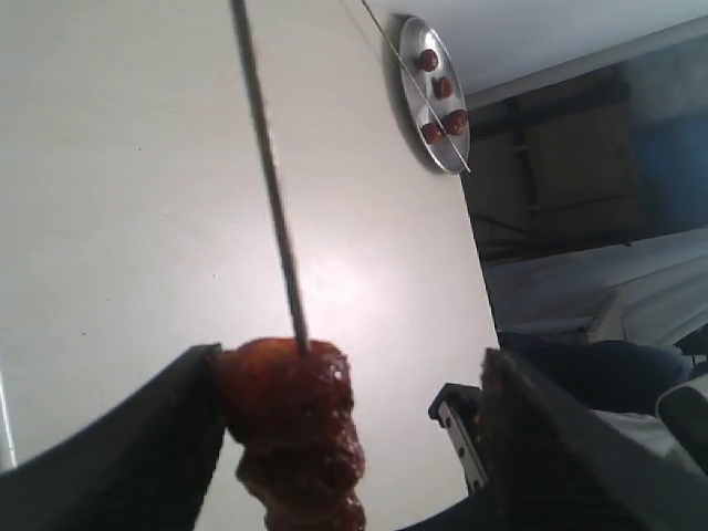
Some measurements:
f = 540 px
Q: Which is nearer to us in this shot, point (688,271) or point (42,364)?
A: point (42,364)
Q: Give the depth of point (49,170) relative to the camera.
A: approximately 266 millimeters
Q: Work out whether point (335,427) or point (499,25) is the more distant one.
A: point (499,25)
